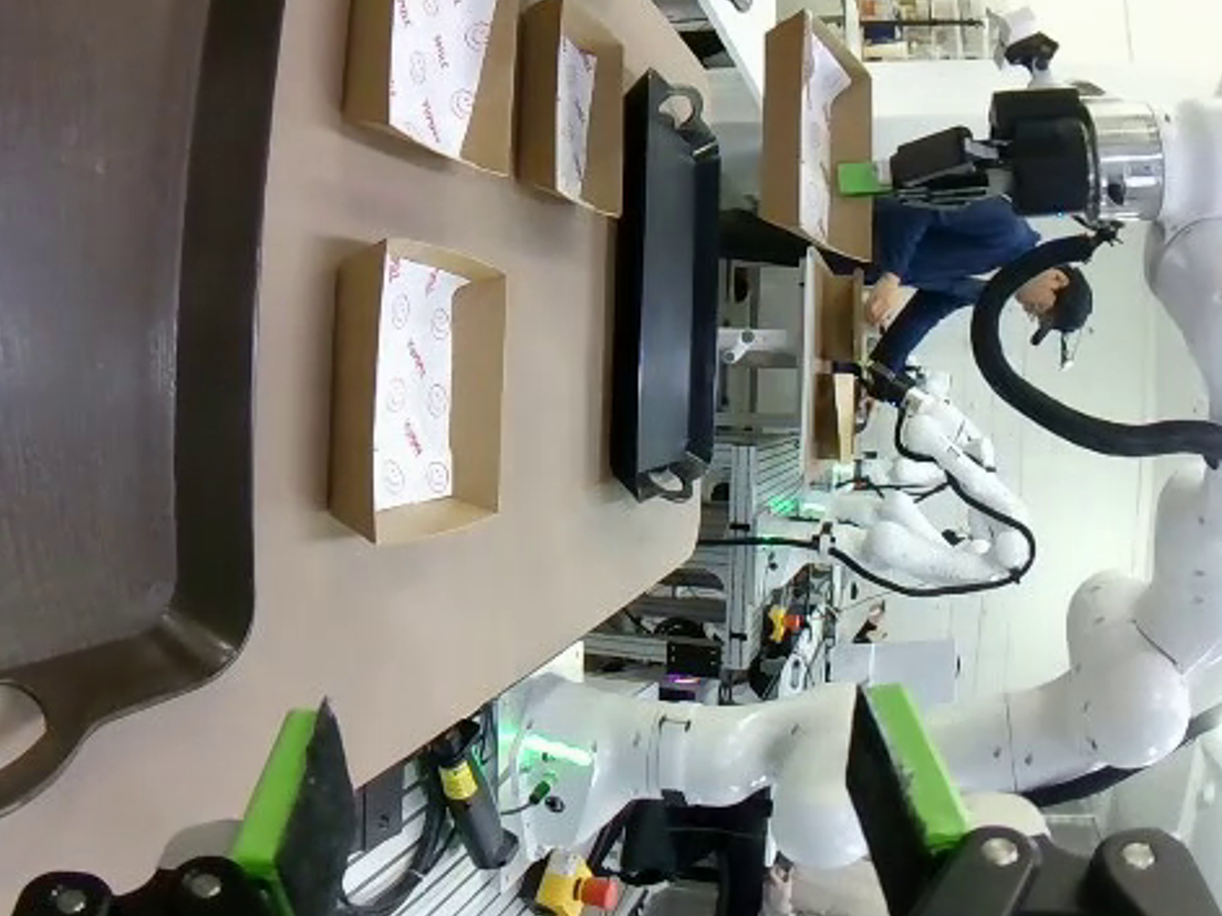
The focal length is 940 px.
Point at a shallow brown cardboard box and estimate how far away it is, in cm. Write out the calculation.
Location: (478, 302)
Opposite edges: (412, 539), (423, 244)
Size in the image = √((423 − 412)² + (539 − 244)²) = 295 px
Actual size ≈ 15.9 cm
Distance = focal length × actual size / size in the image = 940 × 15.9 / 295 = 50.7 cm
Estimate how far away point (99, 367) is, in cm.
29.0
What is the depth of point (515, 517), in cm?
63.7
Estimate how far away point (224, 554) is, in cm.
33.4
